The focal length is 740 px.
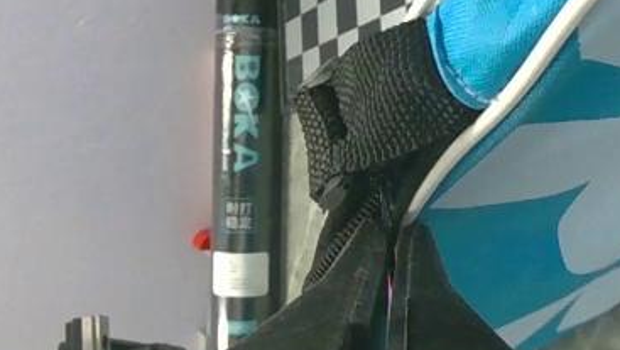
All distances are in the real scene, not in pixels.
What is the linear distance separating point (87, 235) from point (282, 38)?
329 mm

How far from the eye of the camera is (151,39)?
0.86 metres

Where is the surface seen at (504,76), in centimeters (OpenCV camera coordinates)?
(3.4, -1.7, 12.5)

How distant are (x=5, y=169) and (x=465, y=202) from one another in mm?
751

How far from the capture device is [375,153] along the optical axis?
134 millimetres

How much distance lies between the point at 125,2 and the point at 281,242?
31.8 centimetres

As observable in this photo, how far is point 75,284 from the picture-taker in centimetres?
87.4

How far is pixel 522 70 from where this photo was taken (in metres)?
0.12

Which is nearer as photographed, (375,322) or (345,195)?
(375,322)

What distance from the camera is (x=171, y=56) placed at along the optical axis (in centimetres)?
86.7

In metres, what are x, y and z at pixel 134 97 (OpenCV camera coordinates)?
(-0.192, -0.088, 0.857)

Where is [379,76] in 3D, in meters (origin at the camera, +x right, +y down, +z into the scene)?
(0.013, -0.018, 0.136)

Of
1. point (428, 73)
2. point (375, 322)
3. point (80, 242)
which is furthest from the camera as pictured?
point (80, 242)

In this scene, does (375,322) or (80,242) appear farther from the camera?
(80,242)

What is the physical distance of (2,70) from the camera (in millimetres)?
799

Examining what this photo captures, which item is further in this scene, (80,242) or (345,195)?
(80,242)

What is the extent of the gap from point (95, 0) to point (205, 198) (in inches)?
10.03

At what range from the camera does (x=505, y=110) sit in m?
0.13

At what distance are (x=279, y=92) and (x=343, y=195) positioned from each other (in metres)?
0.58

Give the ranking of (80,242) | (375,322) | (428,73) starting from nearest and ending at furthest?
(375,322), (428,73), (80,242)

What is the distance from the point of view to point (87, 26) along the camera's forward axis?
2.710 ft

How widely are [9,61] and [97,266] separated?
240 millimetres

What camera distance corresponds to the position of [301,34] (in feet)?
2.22
